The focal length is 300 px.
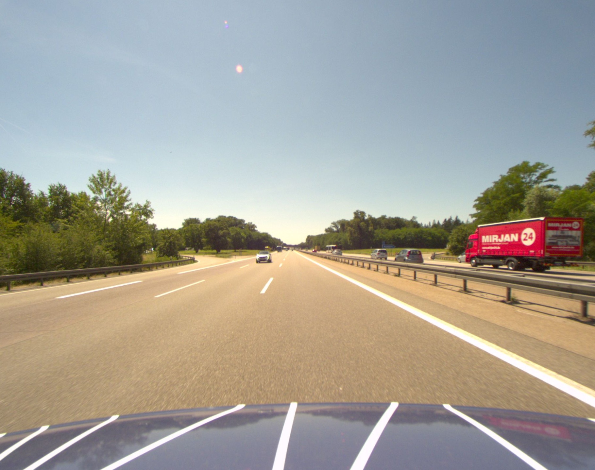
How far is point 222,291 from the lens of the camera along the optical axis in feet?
39.8

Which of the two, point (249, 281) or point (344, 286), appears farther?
point (249, 281)

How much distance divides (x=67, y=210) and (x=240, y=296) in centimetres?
5544

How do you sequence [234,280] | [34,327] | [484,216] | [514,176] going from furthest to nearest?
[484,216] > [514,176] > [234,280] > [34,327]

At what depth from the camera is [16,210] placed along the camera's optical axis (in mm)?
41102

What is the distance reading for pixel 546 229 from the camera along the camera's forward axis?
19586 mm

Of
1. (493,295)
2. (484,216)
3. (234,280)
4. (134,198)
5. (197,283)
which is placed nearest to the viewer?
(493,295)

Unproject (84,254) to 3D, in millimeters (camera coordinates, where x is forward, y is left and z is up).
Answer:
(23296, 16883, -1594)

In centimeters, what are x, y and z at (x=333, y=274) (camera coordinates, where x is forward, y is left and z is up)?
(1854, -224, -253)

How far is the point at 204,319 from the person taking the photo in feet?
23.7

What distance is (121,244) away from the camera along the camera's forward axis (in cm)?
2771

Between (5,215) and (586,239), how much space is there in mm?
58578

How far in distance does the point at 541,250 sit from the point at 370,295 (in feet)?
55.5

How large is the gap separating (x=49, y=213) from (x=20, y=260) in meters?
37.8

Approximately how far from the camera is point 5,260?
16060 mm

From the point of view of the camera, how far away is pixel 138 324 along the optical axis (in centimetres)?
693

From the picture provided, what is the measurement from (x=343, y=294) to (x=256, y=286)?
16.1 ft

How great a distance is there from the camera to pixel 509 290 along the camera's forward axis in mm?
7216

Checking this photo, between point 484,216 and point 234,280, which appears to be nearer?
point 234,280

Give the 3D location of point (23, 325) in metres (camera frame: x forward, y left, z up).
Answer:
(7.06, 6.71, -2.24)

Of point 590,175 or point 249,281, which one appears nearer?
point 249,281

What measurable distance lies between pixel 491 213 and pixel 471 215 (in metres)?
6.11

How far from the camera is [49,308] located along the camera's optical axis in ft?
31.2
